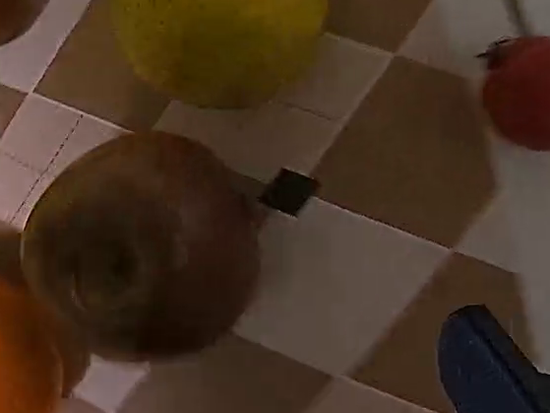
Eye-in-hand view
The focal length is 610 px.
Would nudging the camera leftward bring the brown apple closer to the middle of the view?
yes

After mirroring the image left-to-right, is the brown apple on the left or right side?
right

